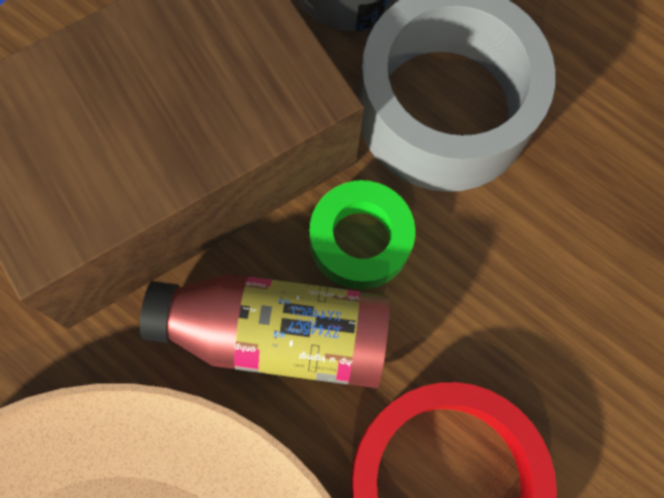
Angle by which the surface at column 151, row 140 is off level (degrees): 0
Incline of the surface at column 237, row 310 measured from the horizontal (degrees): 4
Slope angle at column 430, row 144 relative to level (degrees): 0
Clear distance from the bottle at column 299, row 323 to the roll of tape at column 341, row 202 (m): 0.008
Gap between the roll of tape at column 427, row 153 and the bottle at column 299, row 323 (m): 0.072
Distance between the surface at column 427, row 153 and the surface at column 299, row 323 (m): 0.109
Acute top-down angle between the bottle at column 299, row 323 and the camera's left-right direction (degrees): 7
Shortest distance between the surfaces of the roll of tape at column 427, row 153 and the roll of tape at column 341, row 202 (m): 0.016
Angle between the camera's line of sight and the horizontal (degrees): 74
